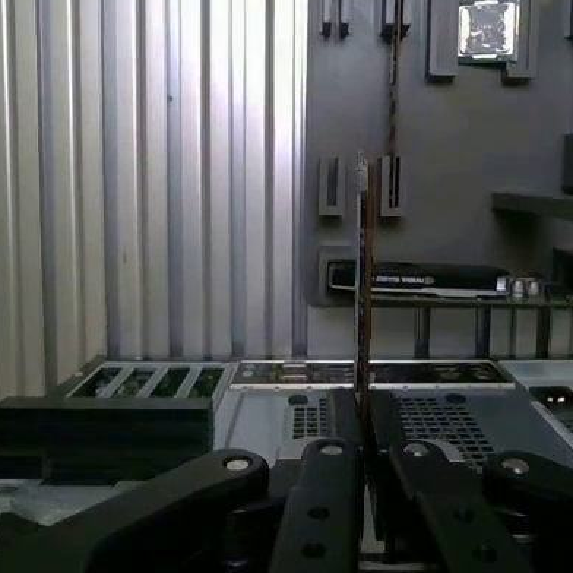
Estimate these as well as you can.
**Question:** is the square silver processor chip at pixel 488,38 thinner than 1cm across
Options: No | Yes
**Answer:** No

